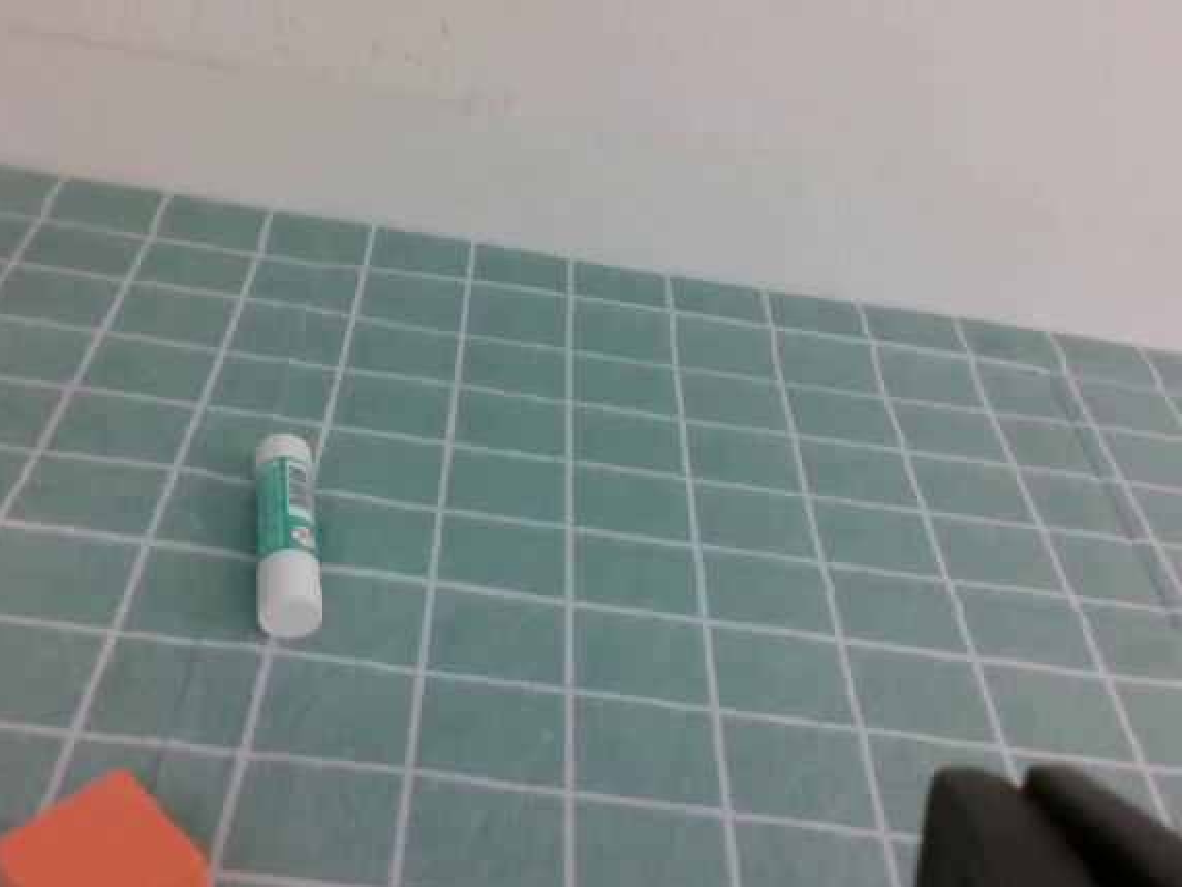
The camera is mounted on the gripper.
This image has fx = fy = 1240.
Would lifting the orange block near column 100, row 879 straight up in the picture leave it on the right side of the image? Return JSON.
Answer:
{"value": "no"}
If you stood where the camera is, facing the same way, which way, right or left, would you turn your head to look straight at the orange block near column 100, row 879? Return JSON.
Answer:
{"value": "left"}
